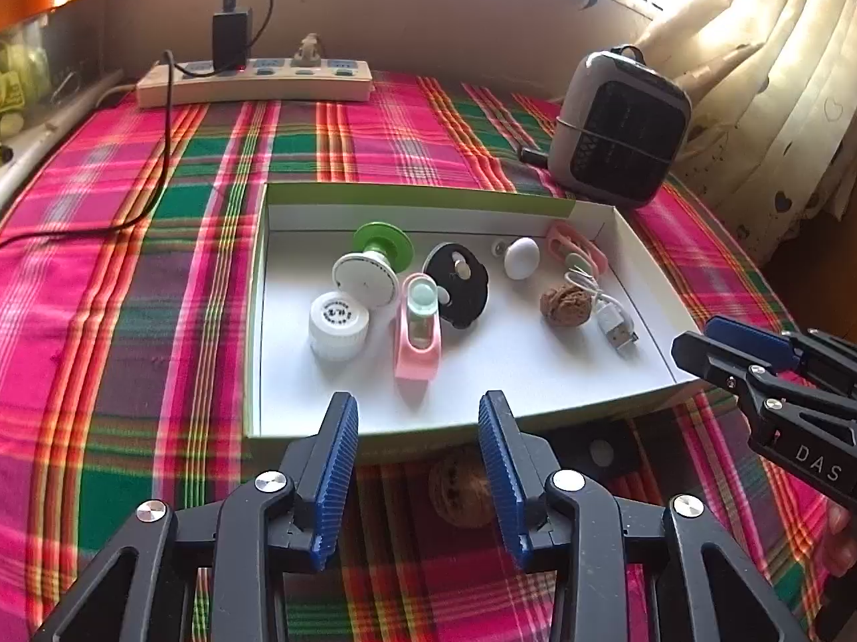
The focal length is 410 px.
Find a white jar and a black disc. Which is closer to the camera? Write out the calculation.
White jar: at (337, 325), depth: about 17.1 cm
Black disc: at (457, 282), depth: about 20.6 cm
Compare the depths: 17.1 < 20.6
Closer to the camera: white jar
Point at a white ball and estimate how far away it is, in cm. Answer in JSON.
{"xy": [521, 257], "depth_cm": 22.9}
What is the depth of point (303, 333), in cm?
18.7
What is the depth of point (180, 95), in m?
0.323
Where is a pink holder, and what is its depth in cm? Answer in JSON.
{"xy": [418, 338], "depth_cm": 17.9}
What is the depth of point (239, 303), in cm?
19.3
